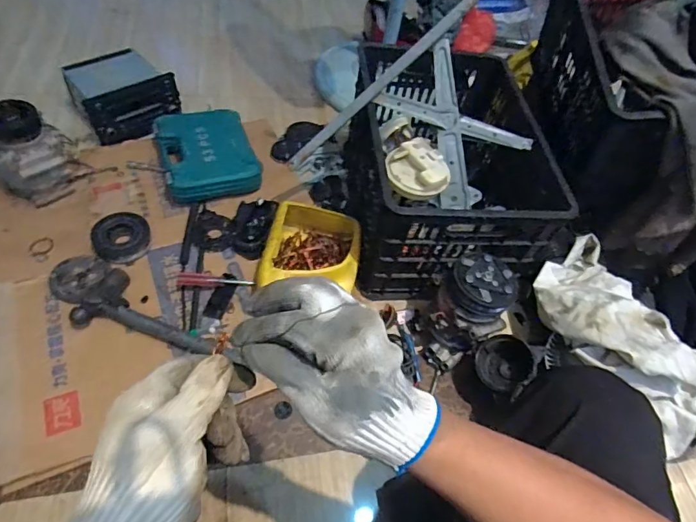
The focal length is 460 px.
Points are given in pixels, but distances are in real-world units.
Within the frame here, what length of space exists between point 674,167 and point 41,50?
1643mm

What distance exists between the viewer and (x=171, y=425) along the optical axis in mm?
275

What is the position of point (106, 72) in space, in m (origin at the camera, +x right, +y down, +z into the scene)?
(-0.576, -0.451, 1.111)

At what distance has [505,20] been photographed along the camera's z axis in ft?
4.854

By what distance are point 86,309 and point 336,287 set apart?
0.671 m

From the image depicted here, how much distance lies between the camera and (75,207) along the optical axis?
0.994m

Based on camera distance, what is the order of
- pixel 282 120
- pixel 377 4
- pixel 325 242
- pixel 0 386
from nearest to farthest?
pixel 0 386, pixel 325 242, pixel 282 120, pixel 377 4

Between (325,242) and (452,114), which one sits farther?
(325,242)

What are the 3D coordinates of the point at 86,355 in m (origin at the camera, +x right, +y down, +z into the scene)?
(-0.447, 0.162, 0.802)

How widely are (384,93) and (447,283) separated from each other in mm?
373

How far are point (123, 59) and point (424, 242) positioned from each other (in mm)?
882

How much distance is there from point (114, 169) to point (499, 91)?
2.960 feet

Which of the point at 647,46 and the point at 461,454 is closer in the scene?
the point at 461,454

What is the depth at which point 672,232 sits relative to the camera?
2.777 ft

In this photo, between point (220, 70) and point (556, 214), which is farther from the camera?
point (220, 70)

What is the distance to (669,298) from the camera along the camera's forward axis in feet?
3.299

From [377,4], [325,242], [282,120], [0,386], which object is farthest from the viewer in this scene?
[377,4]

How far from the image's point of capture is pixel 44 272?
2.921 ft

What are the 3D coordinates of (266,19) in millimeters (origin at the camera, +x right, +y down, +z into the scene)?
(-275, -823, 1565)

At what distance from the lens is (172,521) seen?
264 mm

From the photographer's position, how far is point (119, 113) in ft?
3.611

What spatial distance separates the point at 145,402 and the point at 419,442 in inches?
6.97

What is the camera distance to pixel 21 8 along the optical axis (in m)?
1.482
